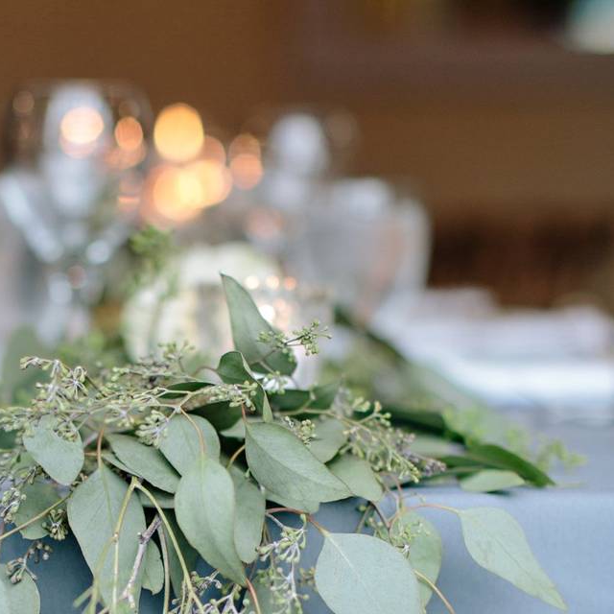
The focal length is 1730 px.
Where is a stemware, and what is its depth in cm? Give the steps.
Location: (73, 186)
Edge pixels: (61, 336), (81, 81)
Span in the image = sqrt((81 - 61)^2 + (336 - 81)^2) = 256 px
Physical span: about 21.1 cm
Depth = focal length * physical span / span in the image = 1730 * 21.1 / 256 = 142.6 cm
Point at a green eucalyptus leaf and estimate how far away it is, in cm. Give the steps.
Location: (210, 515)
Edge pixels: (198, 455), (232, 580)
Span in the image = sqrt((232 - 198)^2 + (580 - 455)^2) = 130 px
Physical span: about 6.2 cm
Depth = focal length * physical span / span in the image = 1730 * 6.2 / 130 = 82.5 cm
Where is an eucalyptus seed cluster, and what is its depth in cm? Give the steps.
Location: (381, 439)
Edge pixels: (335, 400), (427, 476)
Span in the image = sqrt((427 - 335)^2 + (476 - 400)^2) = 119 px
Physical span: about 6.3 cm
Depth = focal length * physical span / span in the image = 1730 * 6.3 / 119 = 91.6 cm
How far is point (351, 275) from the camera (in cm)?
159.2
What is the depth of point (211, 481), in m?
0.82
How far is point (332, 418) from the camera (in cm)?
94.7
